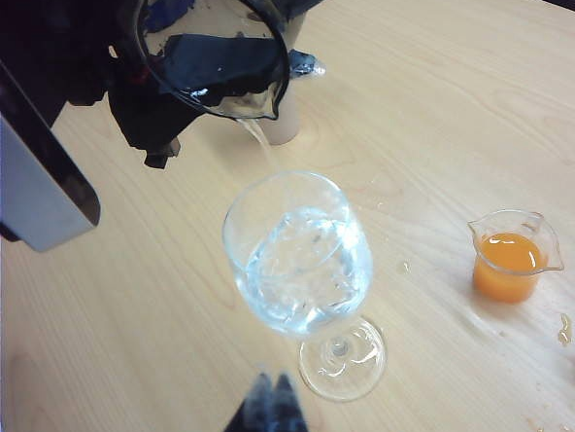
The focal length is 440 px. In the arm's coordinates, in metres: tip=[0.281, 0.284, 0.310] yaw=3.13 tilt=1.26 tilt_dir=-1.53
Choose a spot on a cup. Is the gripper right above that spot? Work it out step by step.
Cup: at (210, 47)
Where the gripper would land: below the image
Gap right in the image ≈ -0.040 m
Gap up in the image ≈ 0.138 m
Image right, in the arm's axes = (cos(yaw), sin(yaw)) = (cos(3.13), sin(3.13)) = (-1.000, 0.012)
Image up, in the arm's axes = (-sin(yaw), cos(yaw)) = (-0.012, -1.000)
Move = gap right × image right + gap up × image up = -0.040 × (-1.000, 0.012) + 0.138 × (-0.012, -1.000) = (0.038, -0.138) m
Goal = tip + move = (0.281, 0.284) + (0.038, -0.138) = (0.319, 0.146) m
Length of the move = √(0.038² + (-0.138)²) = 0.143 m
Lined up (within 0.02 m)? 0.143 ≥ 0.02, so no
